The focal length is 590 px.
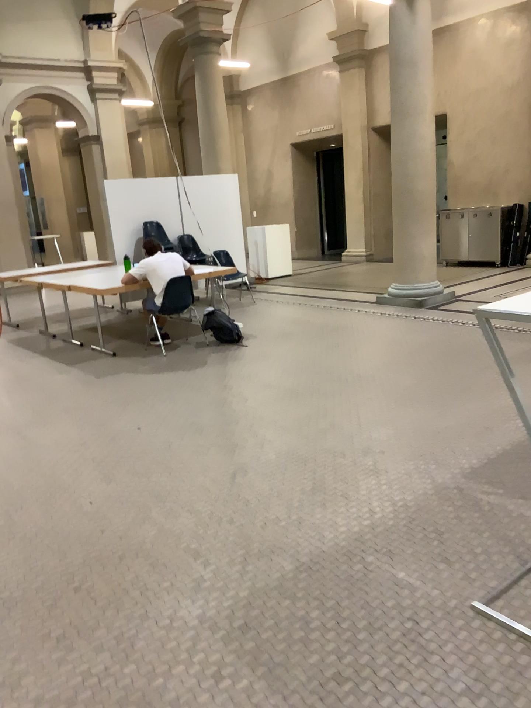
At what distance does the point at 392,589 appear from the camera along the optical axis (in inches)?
88.3

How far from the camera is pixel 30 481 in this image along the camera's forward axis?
3.42m

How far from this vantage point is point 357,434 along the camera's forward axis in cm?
374

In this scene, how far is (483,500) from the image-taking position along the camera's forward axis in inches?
111

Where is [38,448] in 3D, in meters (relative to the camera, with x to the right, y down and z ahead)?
(-1.50, 0.67, 3.90)

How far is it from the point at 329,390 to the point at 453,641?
2.76m

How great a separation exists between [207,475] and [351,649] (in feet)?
4.94

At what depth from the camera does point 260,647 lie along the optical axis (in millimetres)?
2010

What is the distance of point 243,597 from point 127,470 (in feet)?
4.65

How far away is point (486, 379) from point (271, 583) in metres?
2.93

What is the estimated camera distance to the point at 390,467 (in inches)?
128

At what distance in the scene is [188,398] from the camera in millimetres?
4672

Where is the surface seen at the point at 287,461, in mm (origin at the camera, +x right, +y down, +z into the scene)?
(136, 673, 3418)

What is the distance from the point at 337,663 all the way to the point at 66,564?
4.20 feet

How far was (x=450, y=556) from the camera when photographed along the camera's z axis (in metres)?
2.41

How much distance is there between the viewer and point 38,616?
7.34ft

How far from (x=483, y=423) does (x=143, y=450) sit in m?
2.16

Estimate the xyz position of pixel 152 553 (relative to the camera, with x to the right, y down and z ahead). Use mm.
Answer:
(-495, 914, 2596)
